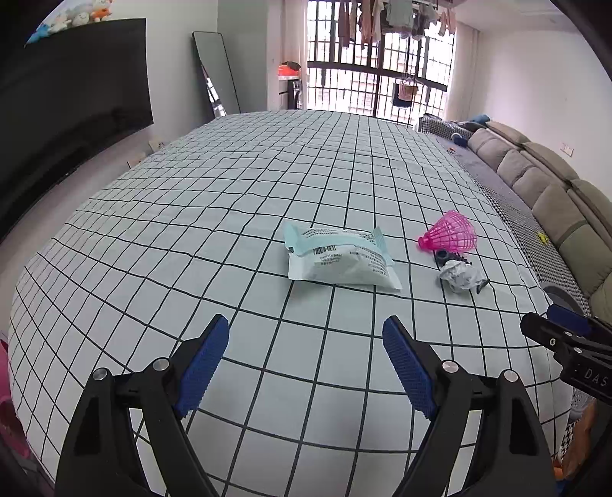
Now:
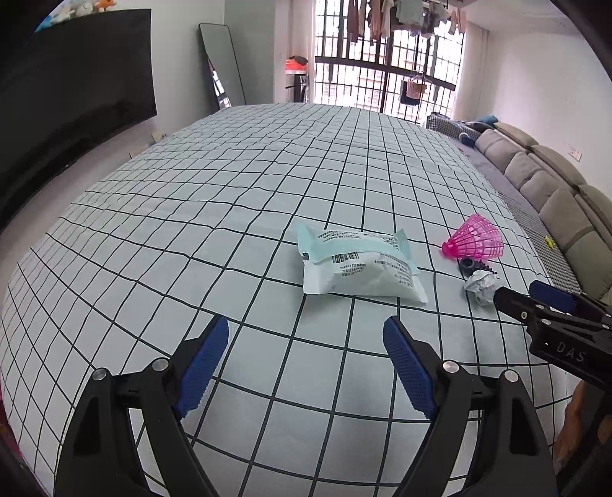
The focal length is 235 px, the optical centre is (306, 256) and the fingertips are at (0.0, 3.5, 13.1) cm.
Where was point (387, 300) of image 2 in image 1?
[364, 288]
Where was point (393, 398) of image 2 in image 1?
[369, 371]
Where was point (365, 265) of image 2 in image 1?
[341, 256]
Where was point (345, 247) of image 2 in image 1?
[324, 241]
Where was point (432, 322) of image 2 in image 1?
[406, 307]
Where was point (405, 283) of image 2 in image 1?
[379, 272]
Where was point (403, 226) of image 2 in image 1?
[382, 224]
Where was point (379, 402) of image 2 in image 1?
[356, 375]
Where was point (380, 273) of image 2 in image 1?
[355, 263]
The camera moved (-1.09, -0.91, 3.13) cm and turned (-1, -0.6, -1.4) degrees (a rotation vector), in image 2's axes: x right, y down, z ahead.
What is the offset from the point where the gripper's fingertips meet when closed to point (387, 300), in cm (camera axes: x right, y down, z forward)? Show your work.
In image 1: (364, 288)
Lens distortion: too large to triangulate
Depth: about 18.5 cm
Right of the camera: about 6.7 cm
Down from the camera: about 3.7 cm
Offset = (right, down, depth) - fingertips = (6.7, 3.7, 18.5) - (0.0, 3.5, 13.1) = (6.7, 0.2, 5.4) cm
Is that point where the fingertips would close? no
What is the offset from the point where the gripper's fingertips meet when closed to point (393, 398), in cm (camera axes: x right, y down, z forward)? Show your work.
In image 1: (369, 371)
Lens distortion: too large to triangulate
Depth: about 12.8 cm
Right of the camera: about 5.8 cm
Down from the camera: about 9.5 cm
Offset = (right, down, depth) - fingertips = (5.8, 9.5, 12.8) - (0.0, 3.5, 13.1) = (5.8, 6.0, -0.3) cm
Is that point where the fingertips would close? no
